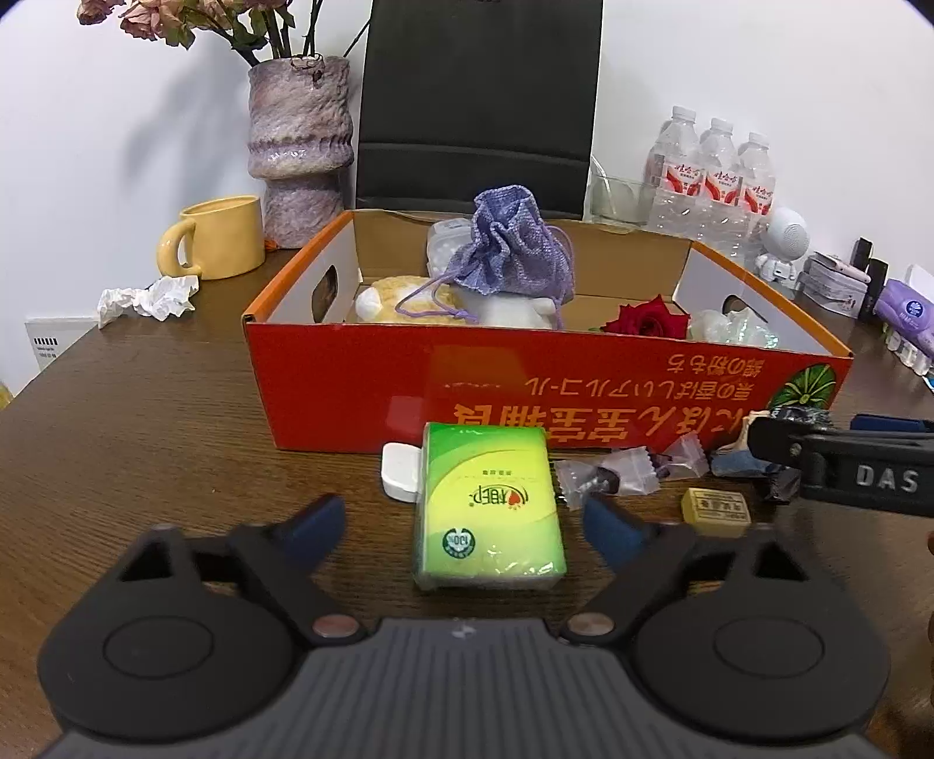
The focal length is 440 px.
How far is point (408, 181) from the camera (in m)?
0.434
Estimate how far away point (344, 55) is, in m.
0.389
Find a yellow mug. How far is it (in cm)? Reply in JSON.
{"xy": [219, 237], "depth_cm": 37.8}
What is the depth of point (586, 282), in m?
0.389
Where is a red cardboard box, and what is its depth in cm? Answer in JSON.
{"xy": [351, 403], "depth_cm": 18.6}
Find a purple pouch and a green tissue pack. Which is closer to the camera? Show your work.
Purple pouch: pixel (514, 251), depth ≈ 21.0 cm
Green tissue pack: pixel (488, 508), depth ≈ 14.9 cm
Depths: 14.9 < 21.0
Closer: green tissue pack
